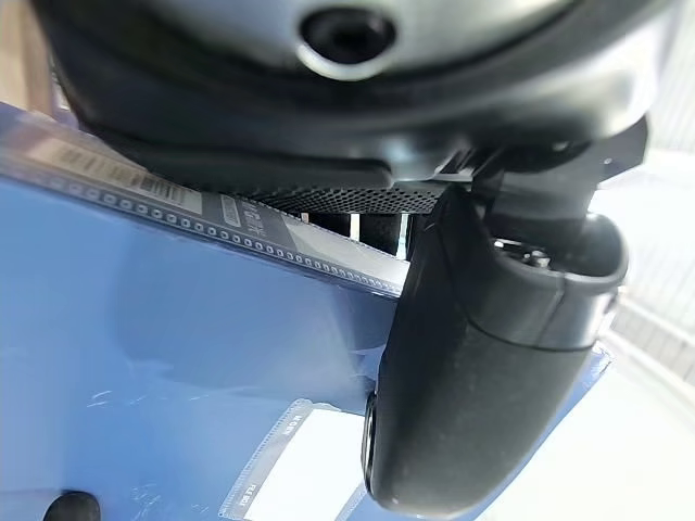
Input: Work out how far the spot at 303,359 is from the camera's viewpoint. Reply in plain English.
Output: It's roughly 0.088 metres from the lens.
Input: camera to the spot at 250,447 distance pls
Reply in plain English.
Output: Maybe 0.098 metres.
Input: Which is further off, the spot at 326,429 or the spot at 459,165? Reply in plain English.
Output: Probably the spot at 326,429.
